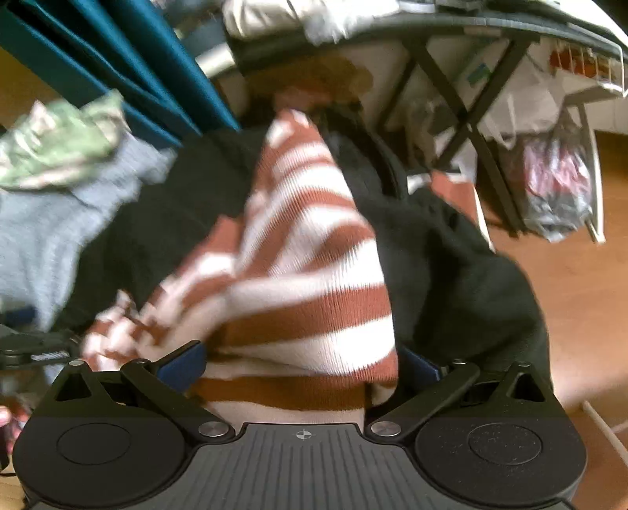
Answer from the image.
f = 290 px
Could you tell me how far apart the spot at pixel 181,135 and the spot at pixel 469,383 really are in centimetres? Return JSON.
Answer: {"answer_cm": 49.6}
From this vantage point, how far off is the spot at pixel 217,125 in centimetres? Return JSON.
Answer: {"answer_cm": 43.5}
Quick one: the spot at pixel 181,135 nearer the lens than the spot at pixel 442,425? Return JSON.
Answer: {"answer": false}
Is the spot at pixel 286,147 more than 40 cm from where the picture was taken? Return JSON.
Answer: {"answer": false}
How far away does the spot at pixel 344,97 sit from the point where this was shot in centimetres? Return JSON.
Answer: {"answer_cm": 73.7}
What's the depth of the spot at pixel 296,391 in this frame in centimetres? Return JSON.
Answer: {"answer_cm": 10.7}
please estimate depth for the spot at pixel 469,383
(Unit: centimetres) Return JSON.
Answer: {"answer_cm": 7.1}
